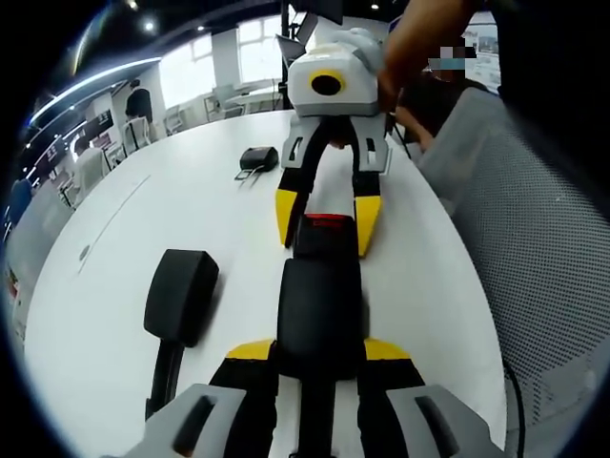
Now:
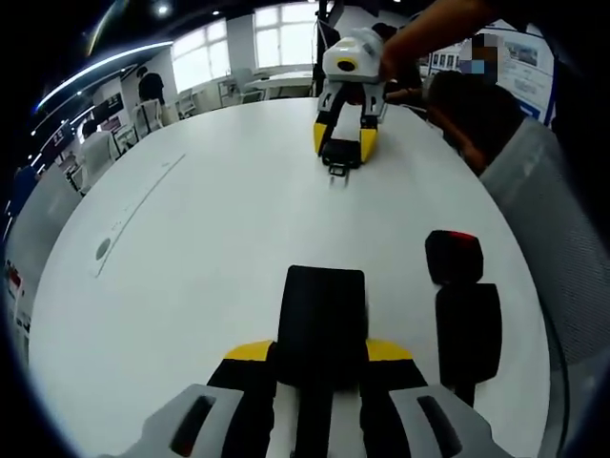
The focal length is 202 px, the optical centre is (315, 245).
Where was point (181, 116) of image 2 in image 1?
[169, 133]
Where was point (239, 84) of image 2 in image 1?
[220, 100]
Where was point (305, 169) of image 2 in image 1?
[229, 174]
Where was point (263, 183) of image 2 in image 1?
[194, 189]
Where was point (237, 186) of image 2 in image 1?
[176, 194]
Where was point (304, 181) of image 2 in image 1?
[223, 184]
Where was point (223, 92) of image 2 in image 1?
[209, 107]
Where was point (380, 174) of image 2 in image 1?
hidden
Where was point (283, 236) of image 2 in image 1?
[191, 228]
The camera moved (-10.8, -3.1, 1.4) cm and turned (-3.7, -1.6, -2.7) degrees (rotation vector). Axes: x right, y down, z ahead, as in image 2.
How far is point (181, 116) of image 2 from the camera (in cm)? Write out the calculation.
Match in image 1: (169, 133)
Lens distortion: too large to triangulate
Depth by eye ≈ 264.9 cm
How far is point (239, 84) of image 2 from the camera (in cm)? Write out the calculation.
Match in image 1: (220, 100)
Lens distortion: too large to triangulate
Depth by eye ≈ 157.8 cm
